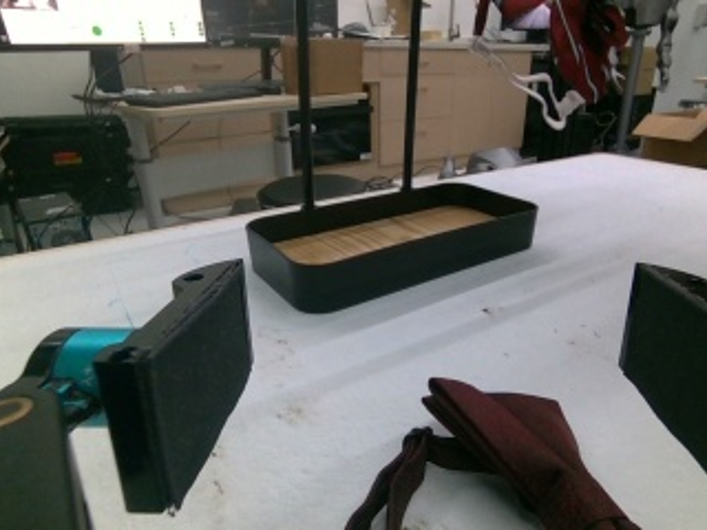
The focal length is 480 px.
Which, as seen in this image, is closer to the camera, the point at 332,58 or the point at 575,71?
the point at 575,71

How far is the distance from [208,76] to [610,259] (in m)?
2.483

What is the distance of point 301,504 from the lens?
0.521 feet

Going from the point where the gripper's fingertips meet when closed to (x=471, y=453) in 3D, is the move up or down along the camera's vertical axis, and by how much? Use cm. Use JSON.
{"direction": "down", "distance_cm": 5.8}

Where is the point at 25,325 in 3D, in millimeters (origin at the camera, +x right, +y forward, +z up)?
(-178, 274, -33)

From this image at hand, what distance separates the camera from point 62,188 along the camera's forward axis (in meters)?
2.569

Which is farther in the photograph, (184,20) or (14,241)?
(184,20)

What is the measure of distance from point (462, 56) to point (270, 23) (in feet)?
5.079

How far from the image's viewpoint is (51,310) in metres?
0.290

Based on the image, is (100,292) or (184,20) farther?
(184,20)

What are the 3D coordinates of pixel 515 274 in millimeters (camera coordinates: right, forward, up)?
(109, 314, -7)

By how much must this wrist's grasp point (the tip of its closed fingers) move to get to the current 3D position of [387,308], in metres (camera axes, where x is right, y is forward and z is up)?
(0.002, 0.165, -0.017)

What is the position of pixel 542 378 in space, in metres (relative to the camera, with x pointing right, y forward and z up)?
(0.086, 0.212, -0.052)

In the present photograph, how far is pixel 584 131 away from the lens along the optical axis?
10.227 feet

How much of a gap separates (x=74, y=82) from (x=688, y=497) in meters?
3.233

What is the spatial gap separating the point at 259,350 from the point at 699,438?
198mm

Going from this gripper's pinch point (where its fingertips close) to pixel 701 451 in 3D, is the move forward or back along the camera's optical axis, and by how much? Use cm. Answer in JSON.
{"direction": "back", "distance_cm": 3.8}

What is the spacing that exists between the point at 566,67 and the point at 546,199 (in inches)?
7.05

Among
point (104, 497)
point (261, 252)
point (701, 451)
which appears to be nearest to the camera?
point (701, 451)

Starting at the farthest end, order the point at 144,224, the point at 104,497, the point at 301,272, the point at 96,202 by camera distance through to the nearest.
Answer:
1. the point at 96,202
2. the point at 144,224
3. the point at 301,272
4. the point at 104,497

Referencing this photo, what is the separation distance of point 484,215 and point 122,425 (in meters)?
0.365

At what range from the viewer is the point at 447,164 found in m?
3.093

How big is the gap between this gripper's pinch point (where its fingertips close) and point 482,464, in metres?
0.083

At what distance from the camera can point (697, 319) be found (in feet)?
0.248

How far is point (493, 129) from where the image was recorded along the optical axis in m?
3.255

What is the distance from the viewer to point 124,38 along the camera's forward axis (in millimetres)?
1542

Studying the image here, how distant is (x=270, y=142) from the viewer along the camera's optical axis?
2213 mm
